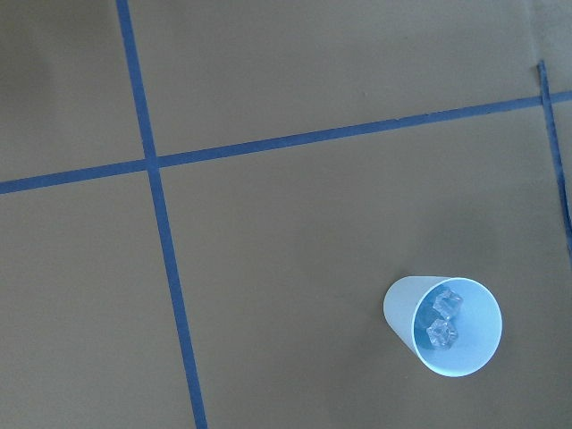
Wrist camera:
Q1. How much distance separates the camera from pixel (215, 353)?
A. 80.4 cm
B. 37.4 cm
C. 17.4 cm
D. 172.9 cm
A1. B

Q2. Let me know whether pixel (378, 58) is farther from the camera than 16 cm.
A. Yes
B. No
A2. A

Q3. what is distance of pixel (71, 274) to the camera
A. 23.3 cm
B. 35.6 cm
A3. B

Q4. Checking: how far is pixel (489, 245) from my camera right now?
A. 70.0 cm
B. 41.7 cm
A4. B

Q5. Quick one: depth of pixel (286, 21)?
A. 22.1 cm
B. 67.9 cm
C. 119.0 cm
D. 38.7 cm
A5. D

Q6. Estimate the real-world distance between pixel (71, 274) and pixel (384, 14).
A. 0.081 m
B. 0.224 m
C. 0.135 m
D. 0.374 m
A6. D

